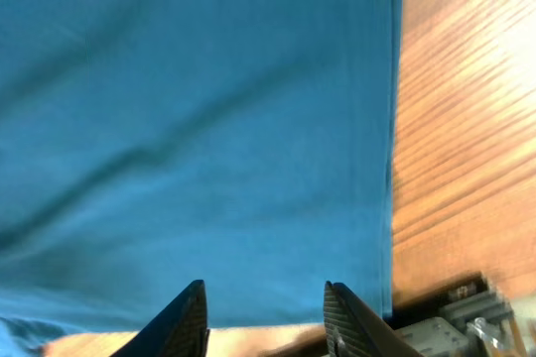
What side-to-side motion aligns the claw with the blue cloth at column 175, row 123? In millimeters, please.
71 mm left
Advance the TCP 300 mm along its approach direction: would it remain short of the blue cloth? Write 1 for yes and 0 for no.
0
Quick one: in the hand's frame, is the blue cloth up or down from the tool line, and how far? In millimeters, please.
11 mm up
